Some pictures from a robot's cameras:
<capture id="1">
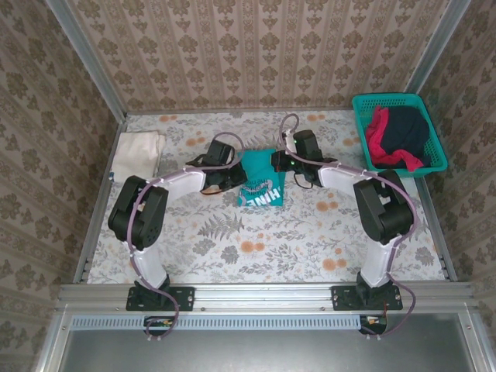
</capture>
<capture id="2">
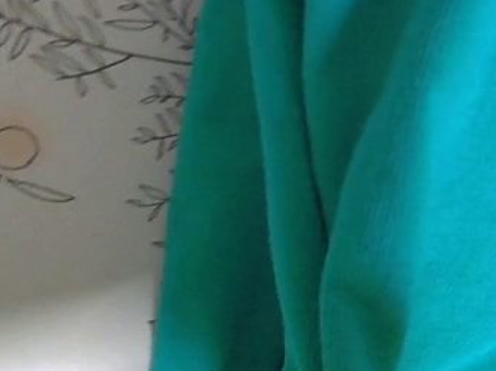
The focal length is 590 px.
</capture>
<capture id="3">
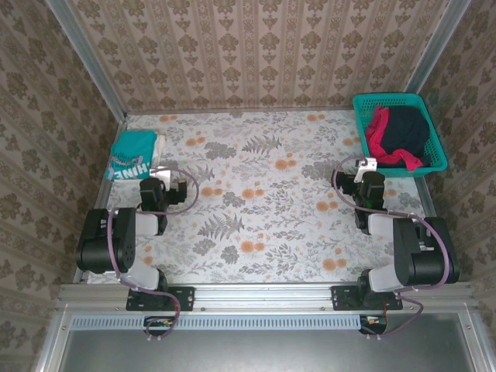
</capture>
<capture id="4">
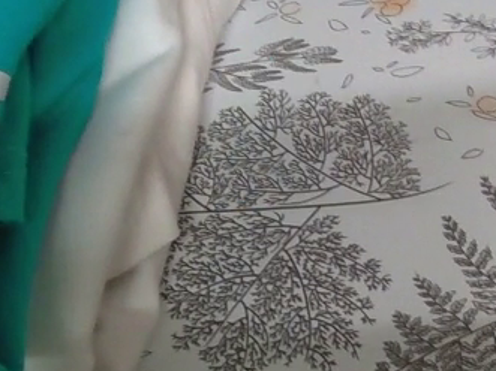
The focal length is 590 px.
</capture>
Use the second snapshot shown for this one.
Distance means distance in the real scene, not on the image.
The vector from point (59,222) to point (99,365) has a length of three centimetres.
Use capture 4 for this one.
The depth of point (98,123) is seventeen centimetres.
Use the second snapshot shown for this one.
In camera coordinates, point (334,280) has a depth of eight centimetres.
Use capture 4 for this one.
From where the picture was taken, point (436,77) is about twenty centimetres away.
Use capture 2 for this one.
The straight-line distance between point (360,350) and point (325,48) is five centimetres.
